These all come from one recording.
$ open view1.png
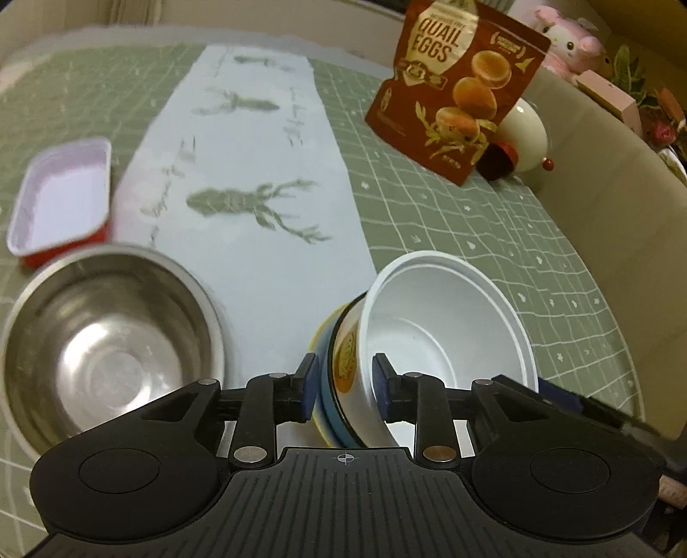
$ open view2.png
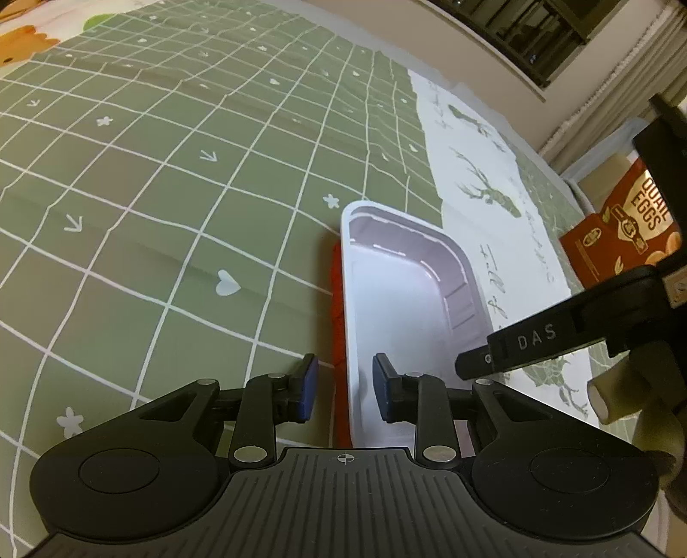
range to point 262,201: 209 mm
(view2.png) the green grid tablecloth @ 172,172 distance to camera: 184 mm
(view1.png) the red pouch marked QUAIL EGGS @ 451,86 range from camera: 473 mm
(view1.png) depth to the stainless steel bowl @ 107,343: 194 mm
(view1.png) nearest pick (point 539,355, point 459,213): point 539,355
